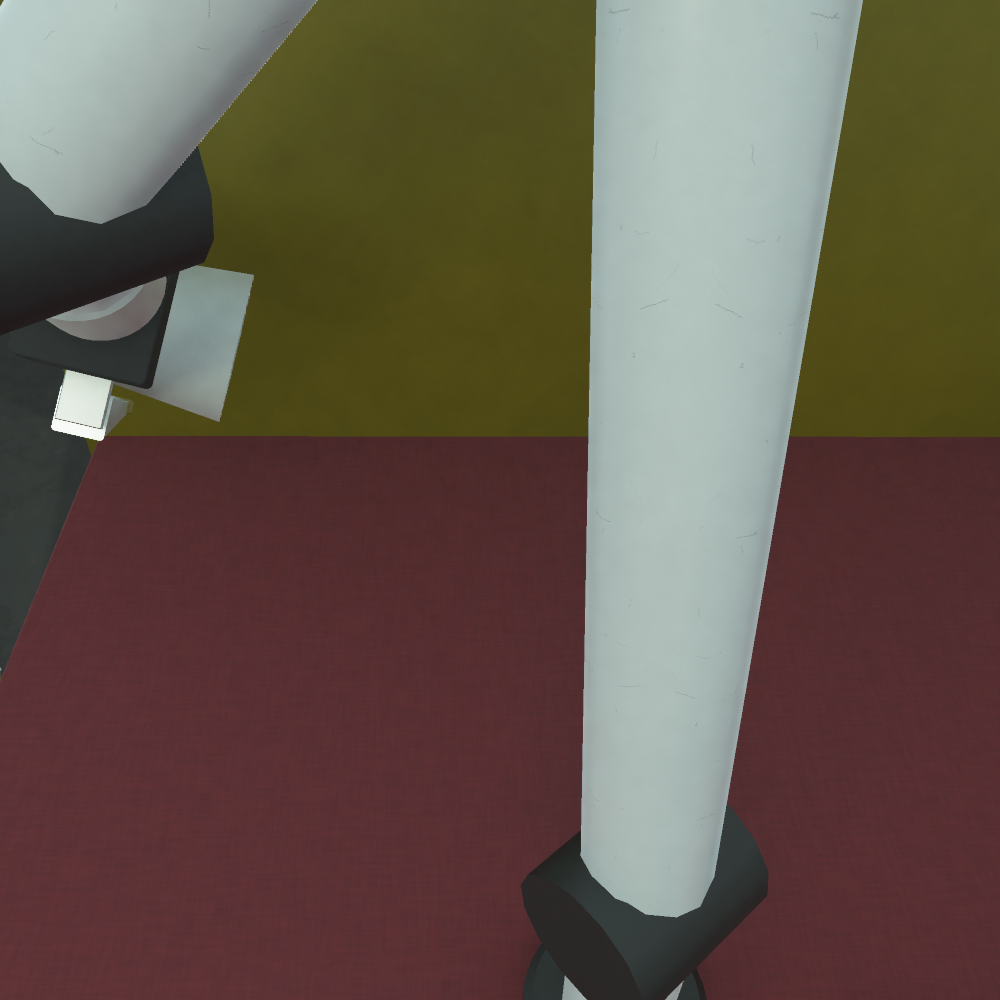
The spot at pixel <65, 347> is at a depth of 0.394 m.
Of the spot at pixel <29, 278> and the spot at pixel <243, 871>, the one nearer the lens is the spot at pixel <29, 278>.
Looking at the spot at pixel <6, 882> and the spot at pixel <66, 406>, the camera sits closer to the spot at pixel <66, 406>.
